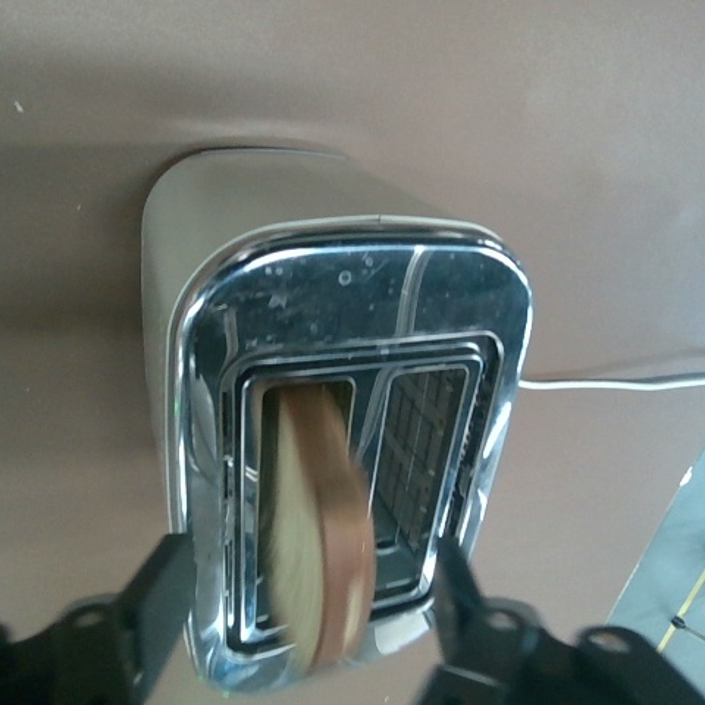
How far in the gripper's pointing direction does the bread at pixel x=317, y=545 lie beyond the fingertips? 41 millimetres
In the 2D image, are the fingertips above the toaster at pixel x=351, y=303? no
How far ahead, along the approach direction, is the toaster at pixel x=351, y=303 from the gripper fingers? 51 millimetres
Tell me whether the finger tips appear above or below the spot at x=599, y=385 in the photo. below
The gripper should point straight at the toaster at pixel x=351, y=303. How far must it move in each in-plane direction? 10 millimetres right, then 73 millimetres up
